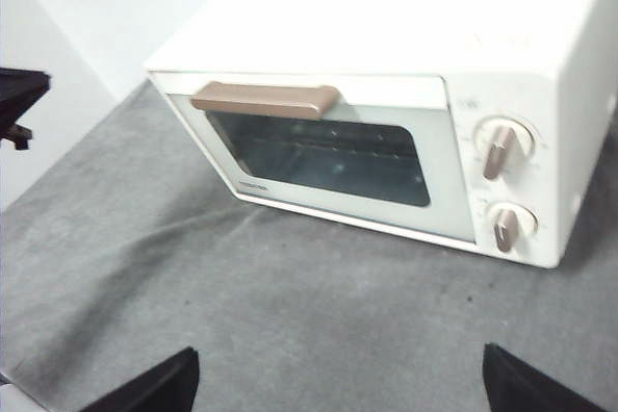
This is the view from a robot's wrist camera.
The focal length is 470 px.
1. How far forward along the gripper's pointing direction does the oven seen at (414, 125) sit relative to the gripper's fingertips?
22.9 cm
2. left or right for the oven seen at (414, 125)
right
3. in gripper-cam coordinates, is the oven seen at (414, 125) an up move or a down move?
up
